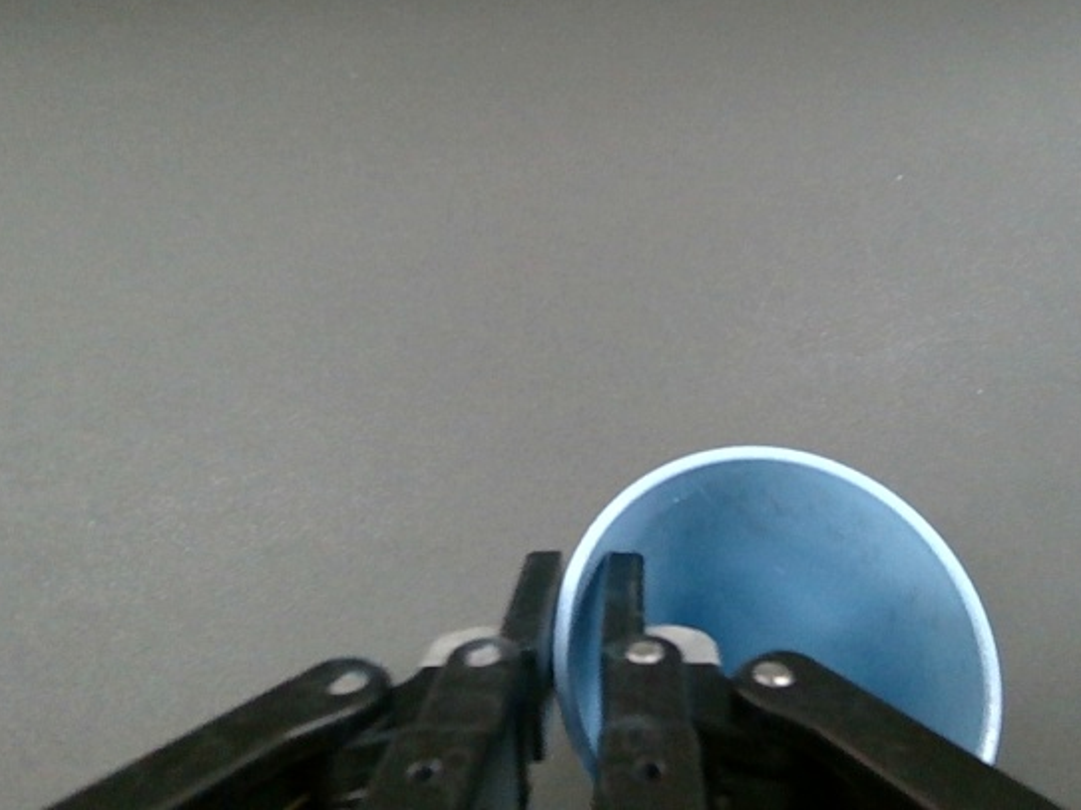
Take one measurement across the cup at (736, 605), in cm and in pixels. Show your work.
Real span ≈ 8.0 cm
Edge pixels: (559, 608), (979, 602)
Apparent span = √((979 − 559)² + (608 − 602)²) = 420 px
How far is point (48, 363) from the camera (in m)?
0.24
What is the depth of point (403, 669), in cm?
22.2
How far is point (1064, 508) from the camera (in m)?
0.26
